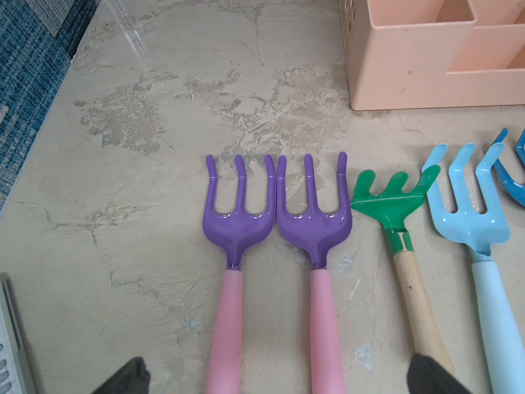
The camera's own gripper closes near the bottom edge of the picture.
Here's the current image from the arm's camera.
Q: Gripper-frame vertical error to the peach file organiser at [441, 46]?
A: up: 10.9 centimetres
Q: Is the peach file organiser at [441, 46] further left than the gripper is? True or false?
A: false
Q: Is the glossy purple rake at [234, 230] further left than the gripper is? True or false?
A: true
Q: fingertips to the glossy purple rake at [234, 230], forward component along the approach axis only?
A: 16.3 centimetres
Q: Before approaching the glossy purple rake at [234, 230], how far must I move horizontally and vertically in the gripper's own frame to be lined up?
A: left: 4.7 centimetres; down: 3.6 centimetres
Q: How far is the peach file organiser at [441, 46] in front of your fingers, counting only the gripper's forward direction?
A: 20.7 centimetres
